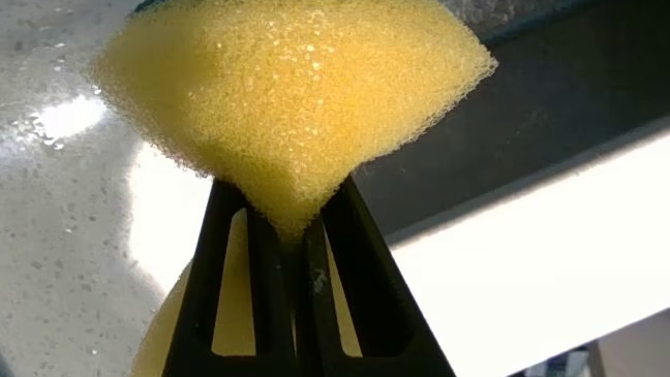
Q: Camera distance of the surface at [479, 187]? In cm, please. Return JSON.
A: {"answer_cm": 36.0}
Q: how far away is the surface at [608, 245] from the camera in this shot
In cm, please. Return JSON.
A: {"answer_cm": 37.0}
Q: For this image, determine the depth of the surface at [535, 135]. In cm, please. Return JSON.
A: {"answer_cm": 38.7}
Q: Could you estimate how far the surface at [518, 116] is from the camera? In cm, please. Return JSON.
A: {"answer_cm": 41.6}
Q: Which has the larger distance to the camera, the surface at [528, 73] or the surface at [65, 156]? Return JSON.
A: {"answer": "surface at [528, 73]"}
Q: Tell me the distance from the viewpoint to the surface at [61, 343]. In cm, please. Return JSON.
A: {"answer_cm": 32.4}
